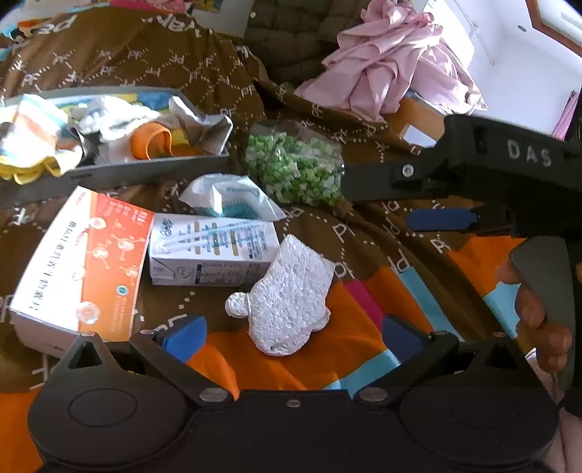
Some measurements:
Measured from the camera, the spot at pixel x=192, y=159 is 29 cm away.
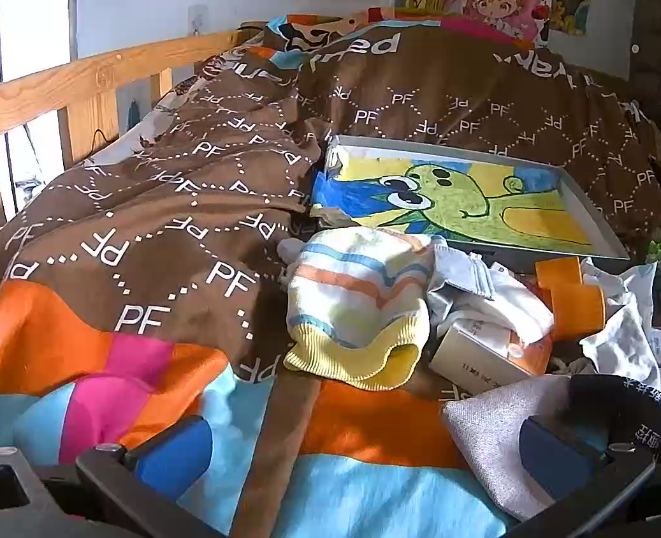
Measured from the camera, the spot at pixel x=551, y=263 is 39 cm away.
